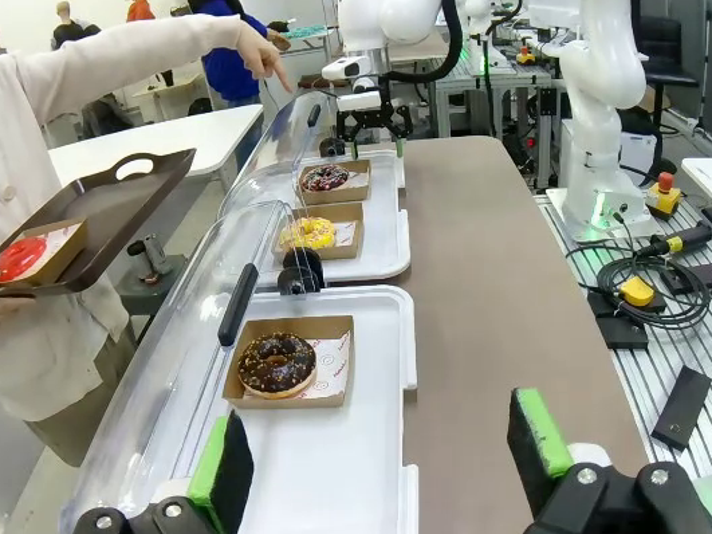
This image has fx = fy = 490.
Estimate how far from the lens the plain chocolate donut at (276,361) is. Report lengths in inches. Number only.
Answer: 21.9
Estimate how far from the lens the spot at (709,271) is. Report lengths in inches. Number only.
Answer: 32.1
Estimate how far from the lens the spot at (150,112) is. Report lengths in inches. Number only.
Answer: 154.6
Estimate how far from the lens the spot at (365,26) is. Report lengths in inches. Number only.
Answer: 31.4
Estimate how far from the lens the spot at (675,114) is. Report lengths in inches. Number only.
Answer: 146.2
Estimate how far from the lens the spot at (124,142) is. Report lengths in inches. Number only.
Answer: 64.8
